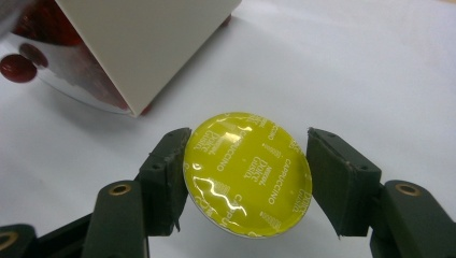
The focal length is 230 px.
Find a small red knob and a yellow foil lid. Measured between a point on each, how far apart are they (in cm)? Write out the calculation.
Small red knob: pixel (17, 69), depth ~ 13.7 cm
Yellow foil lid: pixel (247, 176), depth ~ 8.6 cm
Difference across the image ~ 14.1 cm
Depth difference = 13.7 - 8.6 = 5.1 cm
Total distance = sqrt(difference across the image**2 + depth difference**2) = sqrt(14.1**2 + 5.1**2) = 15.0 cm
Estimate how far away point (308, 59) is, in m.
0.211
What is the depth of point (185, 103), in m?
0.193
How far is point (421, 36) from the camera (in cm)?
22.0
